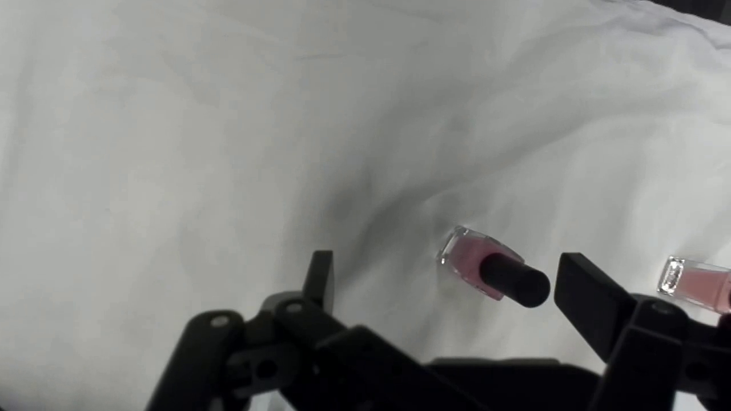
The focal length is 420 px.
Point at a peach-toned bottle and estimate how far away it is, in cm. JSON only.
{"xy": [698, 285], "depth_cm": 26.0}
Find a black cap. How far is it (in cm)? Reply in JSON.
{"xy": [518, 281], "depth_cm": 18.7}
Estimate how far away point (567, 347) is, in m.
0.277
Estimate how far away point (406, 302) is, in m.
0.258
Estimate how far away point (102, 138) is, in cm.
22.4
